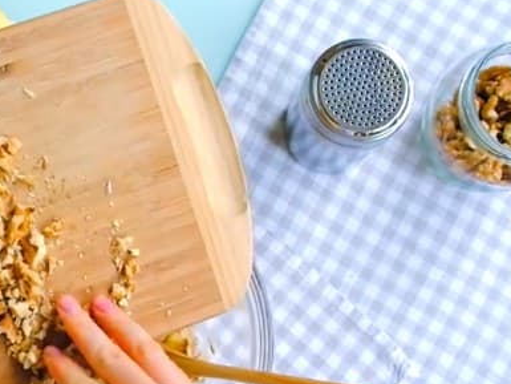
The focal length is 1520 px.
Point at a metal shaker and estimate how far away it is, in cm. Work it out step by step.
Pixel: (348, 105)
Opposite edges: (300, 164), (393, 51)
Size in pixels = √((393 − 300)² + (164 − 51)²) = 146 px
Real size ≈ 9.2 cm
Distance = focal length × real size / size in pixels = 1520 × 9.2 / 146 = 95.8 cm
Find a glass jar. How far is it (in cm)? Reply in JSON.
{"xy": [487, 136], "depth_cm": 95.1}
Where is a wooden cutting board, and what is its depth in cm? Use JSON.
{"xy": [53, 109], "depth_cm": 87.1}
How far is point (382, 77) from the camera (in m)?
0.963
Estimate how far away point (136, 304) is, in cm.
88.2
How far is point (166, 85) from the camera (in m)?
0.879
